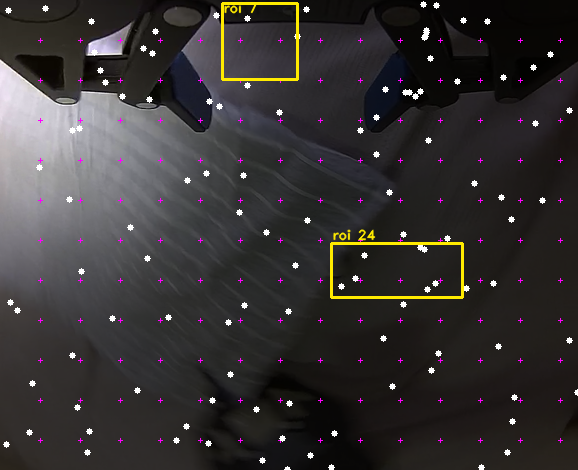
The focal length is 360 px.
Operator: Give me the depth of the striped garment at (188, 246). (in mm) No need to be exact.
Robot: 267 mm
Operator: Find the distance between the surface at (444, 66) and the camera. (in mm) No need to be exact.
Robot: 68 mm
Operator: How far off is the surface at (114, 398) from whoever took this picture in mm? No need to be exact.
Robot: 407 mm
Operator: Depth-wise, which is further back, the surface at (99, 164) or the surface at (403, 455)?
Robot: the surface at (403, 455)
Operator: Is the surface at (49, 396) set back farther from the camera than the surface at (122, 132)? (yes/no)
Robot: yes
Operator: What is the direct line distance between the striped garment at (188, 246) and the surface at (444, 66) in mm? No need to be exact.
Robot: 232 mm
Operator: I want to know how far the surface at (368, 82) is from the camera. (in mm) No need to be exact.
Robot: 192 mm
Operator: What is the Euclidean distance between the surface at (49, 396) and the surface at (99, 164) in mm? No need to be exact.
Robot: 469 mm
